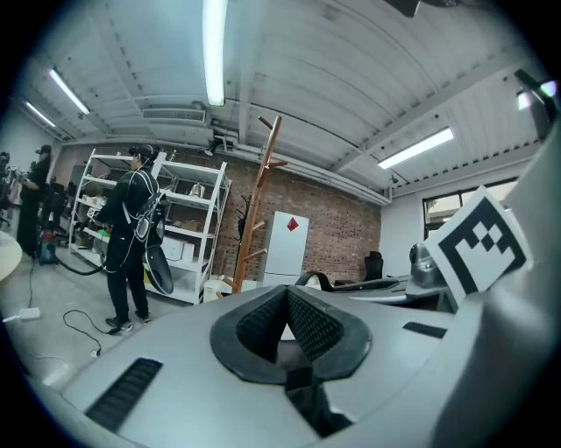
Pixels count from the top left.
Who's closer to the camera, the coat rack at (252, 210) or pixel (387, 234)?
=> coat rack at (252, 210)
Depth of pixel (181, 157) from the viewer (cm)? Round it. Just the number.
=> 197
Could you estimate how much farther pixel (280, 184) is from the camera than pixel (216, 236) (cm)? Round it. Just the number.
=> 49
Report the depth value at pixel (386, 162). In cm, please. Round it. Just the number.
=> 163
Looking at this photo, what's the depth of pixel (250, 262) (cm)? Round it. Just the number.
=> 217
